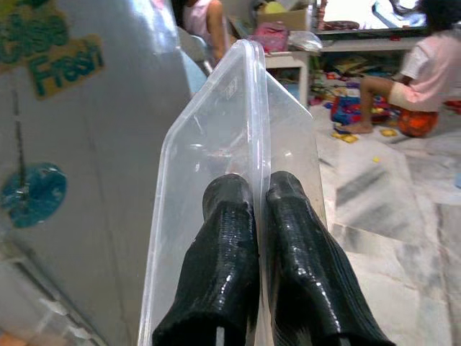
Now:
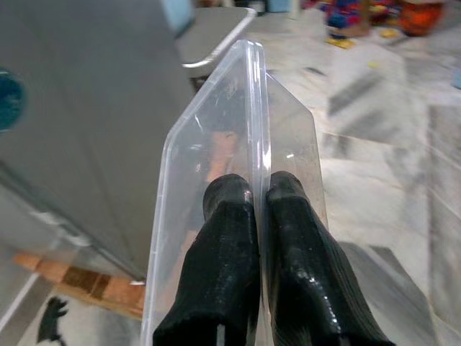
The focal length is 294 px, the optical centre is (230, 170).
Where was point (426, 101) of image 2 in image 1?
[432, 199]
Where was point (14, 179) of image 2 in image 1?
[37, 268]
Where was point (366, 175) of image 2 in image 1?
[378, 271]
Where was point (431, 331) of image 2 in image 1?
out of view
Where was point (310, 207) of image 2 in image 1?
on the gripper
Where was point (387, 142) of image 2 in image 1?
[396, 237]
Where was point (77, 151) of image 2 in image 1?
[99, 239]
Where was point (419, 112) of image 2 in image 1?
[426, 208]
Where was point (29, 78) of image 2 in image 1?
[72, 172]
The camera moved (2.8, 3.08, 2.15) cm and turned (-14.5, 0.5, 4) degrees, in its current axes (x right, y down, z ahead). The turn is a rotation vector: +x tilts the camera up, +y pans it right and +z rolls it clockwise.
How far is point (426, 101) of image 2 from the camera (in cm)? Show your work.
In image 1: (432, 199)
Lens distortion: small
With the camera's turn undone = (432, 199) rotated by (14.5, -0.5, -4) degrees = (430, 110)
Shift in y = 110 - 101 = 9 px, too small to triangulate
Depth by eye ≈ 117.1 cm
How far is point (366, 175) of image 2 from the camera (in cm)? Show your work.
In image 1: (378, 271)
Lens distortion: small
With the camera's turn undone = (378, 271) rotated by (14.5, -0.5, -4) degrees = (372, 183)
Shift in y = 183 - 175 = 8 px, too small to triangulate
Depth by eye ≈ 100.5 cm
